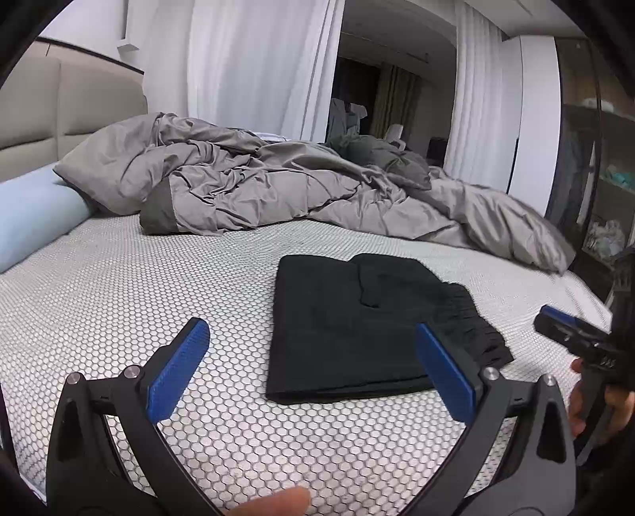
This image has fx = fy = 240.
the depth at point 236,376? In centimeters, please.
23.6 cm.

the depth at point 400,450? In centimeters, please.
16.8 cm.

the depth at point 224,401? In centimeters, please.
20.4 cm.

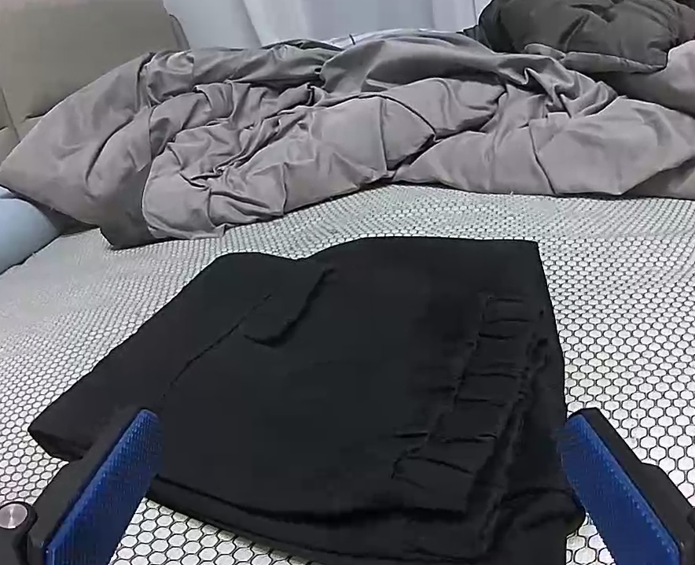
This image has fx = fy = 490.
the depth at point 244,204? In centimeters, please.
73.7 cm.

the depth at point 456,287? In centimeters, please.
35.2 cm.

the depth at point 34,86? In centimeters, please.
136.8 cm.

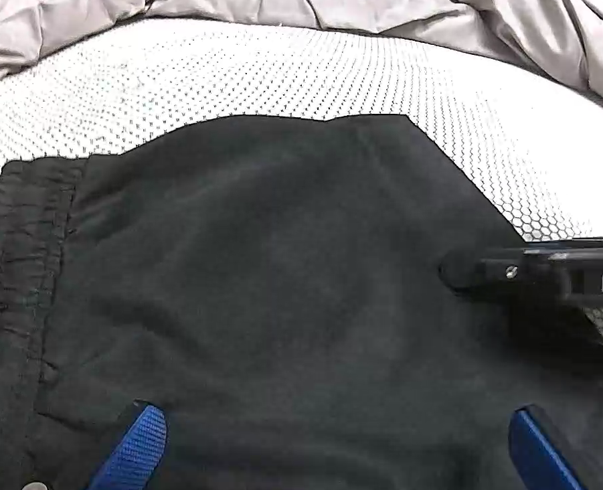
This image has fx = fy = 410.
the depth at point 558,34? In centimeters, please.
55.7 cm.

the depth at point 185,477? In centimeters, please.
12.0 cm.

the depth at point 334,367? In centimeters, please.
15.9 cm.

